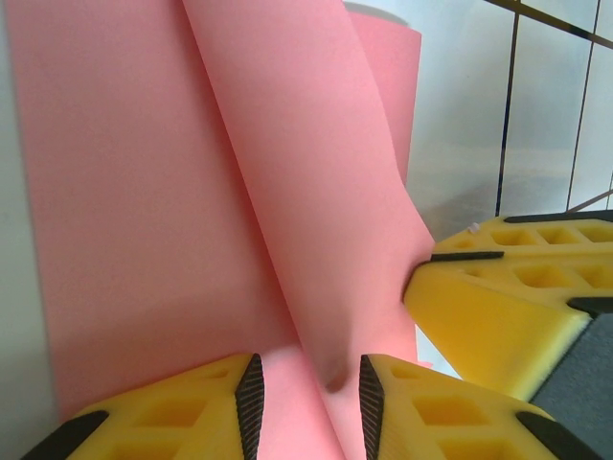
**Question:** What is the depth separation between point x=62, y=337 and point x=463, y=376, the farther of the two, in inches?
**Answer:** 1.3

**Question:** Find the depth of point x=284, y=339. I need it in inches.
**Answer:** 4.0

**Question:** What's the depth to point x=522, y=180, in inches?
**Answer:** 7.2

**Question:** What depth would a depth sensor at the camera report for point x=164, y=319, in inches?
**Answer:** 3.1

**Question:** Give me the depth of point x=280, y=235. I need it in inches.
**Answer:** 3.6

